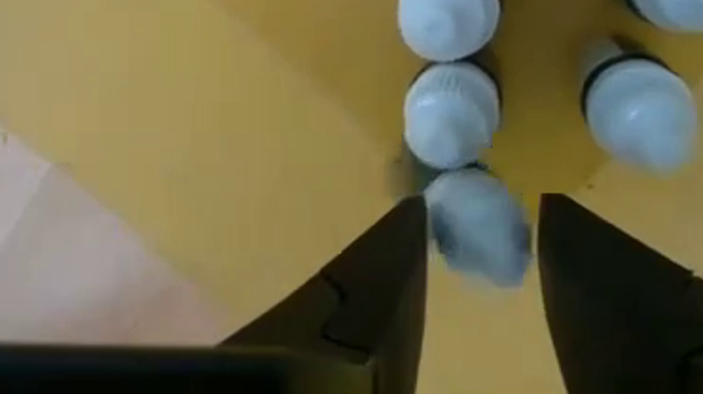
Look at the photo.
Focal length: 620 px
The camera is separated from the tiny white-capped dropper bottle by 109 mm.
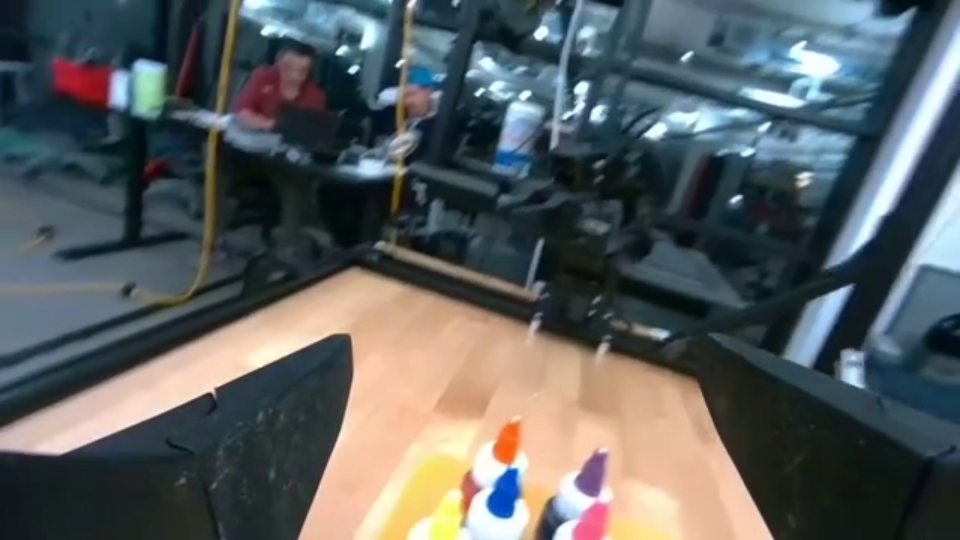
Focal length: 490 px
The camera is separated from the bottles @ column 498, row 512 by 235 mm.
